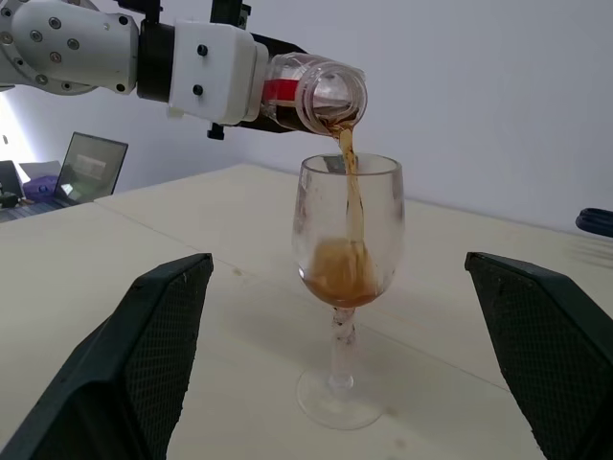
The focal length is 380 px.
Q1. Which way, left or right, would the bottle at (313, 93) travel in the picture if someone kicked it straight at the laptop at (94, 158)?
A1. left

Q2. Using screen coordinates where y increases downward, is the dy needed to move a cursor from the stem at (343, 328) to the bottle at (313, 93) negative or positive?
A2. negative

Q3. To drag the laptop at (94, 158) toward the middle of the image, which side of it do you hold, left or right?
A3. right

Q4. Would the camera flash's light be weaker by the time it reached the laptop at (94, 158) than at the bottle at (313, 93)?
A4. yes

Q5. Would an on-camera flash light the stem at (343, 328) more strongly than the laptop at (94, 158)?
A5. yes

